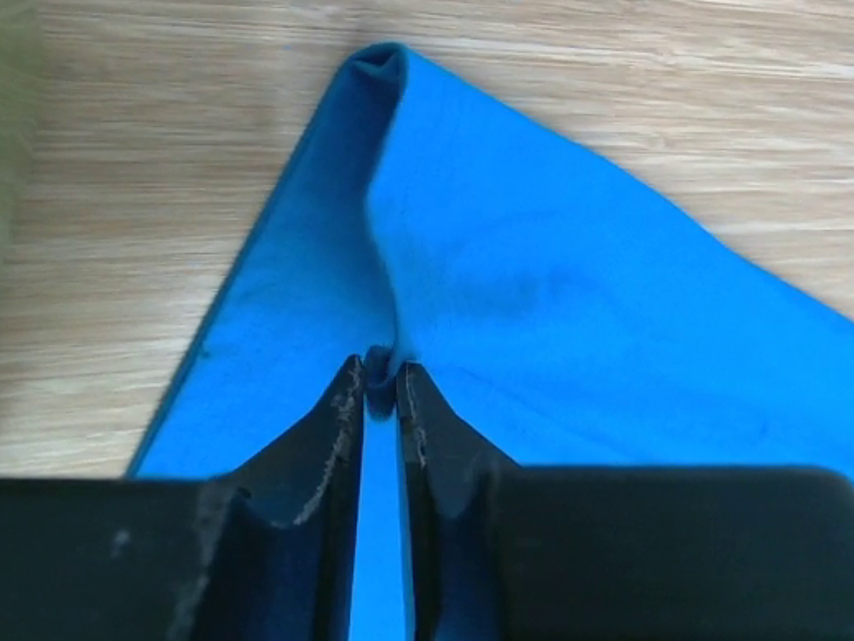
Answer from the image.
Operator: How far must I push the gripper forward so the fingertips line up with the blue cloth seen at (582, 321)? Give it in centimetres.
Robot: 6.5
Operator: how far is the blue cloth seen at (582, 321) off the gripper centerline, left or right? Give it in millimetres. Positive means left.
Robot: -73
